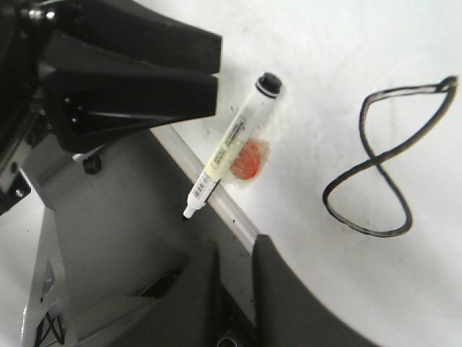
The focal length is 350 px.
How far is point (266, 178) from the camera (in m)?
0.252
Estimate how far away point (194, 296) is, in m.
0.078
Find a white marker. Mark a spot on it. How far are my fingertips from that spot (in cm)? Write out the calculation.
Where the fingertips would meet: pixel (235, 262), depth ≈ 11.7 cm
White marker: pixel (257, 106), depth ≈ 21.5 cm
Forward = object depth - fingertip depth = 21.5 - 11.7 = 9.8 cm
Right of the fingertips ≈ 1.4 cm
Down from the fingertips ≈ -6.8 cm
Straight-line distance = √(forward² + right² + down²) = √(9.8² + 1.4² + (-6.8)²) = 12.0 cm
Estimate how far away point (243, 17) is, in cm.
23.4
